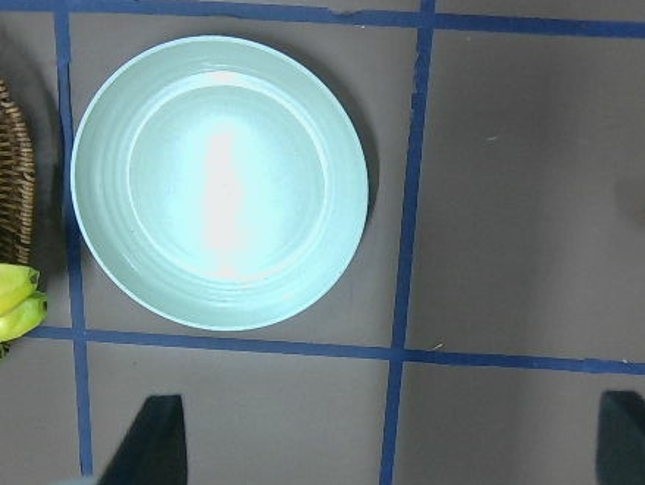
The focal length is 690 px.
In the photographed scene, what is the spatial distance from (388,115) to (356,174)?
0.046 m

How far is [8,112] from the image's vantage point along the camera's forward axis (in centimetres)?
43.5

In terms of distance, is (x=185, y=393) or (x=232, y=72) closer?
(x=232, y=72)

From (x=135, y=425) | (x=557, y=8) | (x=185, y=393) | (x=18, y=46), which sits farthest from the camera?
(x=185, y=393)

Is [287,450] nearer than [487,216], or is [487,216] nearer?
[487,216]

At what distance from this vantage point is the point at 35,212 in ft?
1.628

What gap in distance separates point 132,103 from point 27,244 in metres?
0.118

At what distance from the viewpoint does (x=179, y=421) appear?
5.51 inches

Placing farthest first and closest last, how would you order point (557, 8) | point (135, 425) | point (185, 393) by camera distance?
point (185, 393) → point (557, 8) → point (135, 425)

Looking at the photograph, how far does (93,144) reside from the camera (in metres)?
0.456

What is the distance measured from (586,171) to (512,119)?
0.206 ft

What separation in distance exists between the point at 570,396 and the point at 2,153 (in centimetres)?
44.0

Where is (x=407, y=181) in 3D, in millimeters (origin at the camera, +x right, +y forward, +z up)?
(59, 472, 42)

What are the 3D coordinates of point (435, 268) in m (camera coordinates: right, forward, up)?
(0.081, 0.489, -0.018)

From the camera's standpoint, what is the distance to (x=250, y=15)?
1.466 feet

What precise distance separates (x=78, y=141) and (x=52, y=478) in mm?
287

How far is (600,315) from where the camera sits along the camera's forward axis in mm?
492

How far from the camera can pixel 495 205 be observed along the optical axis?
0.473 metres

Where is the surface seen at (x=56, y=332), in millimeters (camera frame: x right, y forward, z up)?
(-200, 524, -68)

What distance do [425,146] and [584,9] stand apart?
0.131m

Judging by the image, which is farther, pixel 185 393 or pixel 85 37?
pixel 185 393

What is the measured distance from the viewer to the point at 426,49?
0.446 m

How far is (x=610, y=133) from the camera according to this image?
1.488ft
